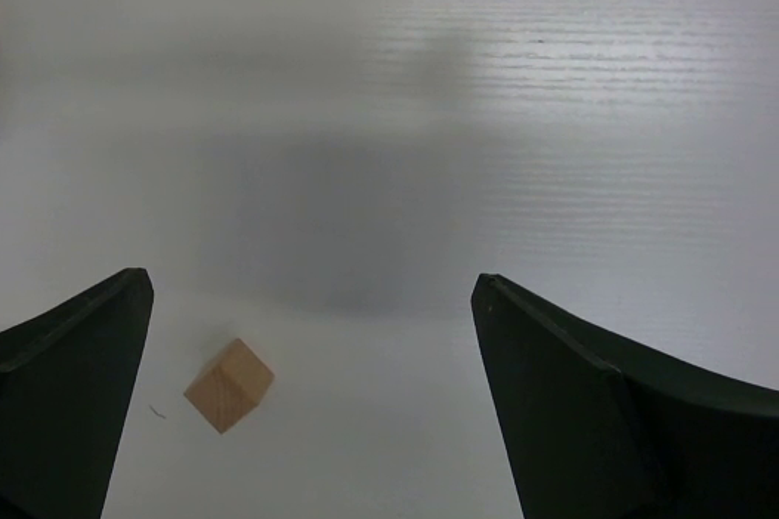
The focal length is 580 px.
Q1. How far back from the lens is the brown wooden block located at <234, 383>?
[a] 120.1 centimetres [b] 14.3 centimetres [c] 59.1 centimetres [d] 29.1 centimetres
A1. [d] 29.1 centimetres

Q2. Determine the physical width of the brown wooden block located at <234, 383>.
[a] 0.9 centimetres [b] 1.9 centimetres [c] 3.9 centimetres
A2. [c] 3.9 centimetres

